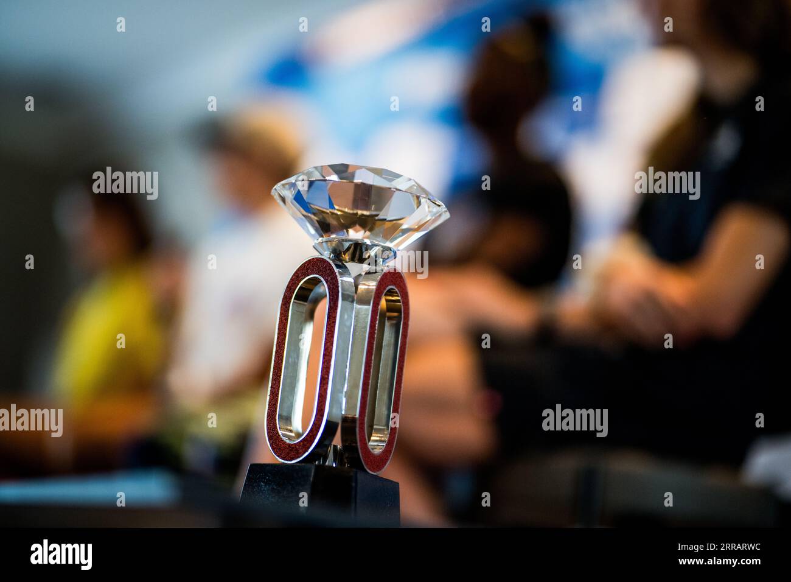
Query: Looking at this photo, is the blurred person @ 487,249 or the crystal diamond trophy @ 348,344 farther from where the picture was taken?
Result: the blurred person
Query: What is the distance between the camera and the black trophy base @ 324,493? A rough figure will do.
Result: 96 centimetres
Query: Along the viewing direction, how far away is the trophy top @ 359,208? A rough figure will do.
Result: 101 centimetres
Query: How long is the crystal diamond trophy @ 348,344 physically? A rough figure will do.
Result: 29 centimetres
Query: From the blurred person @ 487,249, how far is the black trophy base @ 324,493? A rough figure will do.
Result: 156 centimetres
